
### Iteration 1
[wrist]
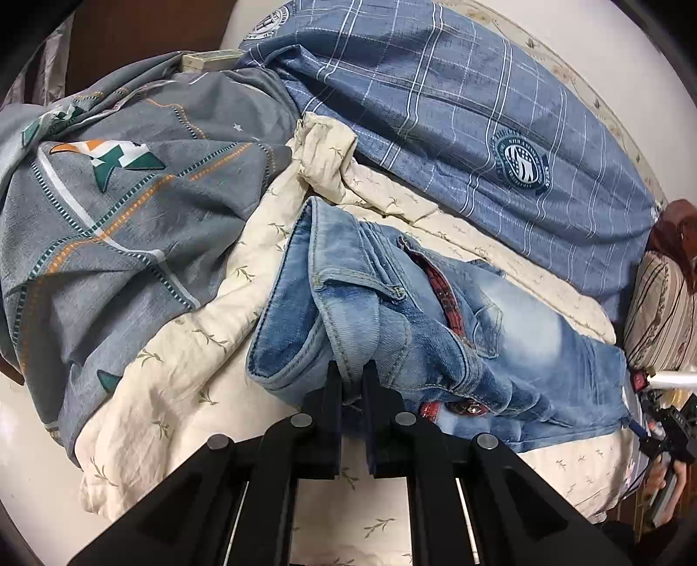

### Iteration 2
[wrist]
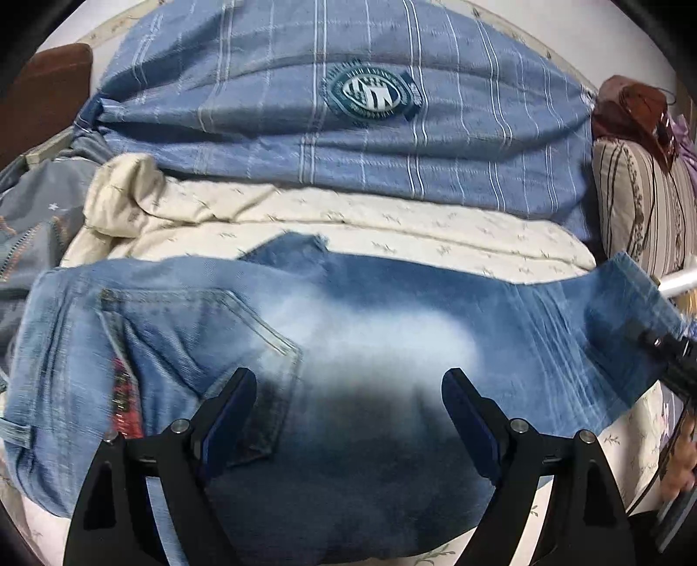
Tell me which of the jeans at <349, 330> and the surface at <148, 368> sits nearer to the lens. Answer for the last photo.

surface at <148, 368>

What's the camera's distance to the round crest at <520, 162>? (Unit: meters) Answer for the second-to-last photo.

0.389

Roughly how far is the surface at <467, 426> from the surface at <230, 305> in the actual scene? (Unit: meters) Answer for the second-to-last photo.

0.201

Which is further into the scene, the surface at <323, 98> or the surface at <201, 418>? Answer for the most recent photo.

surface at <323, 98>

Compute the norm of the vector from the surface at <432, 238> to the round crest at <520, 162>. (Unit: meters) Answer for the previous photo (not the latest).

0.270

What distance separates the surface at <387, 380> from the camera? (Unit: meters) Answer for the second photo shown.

0.160

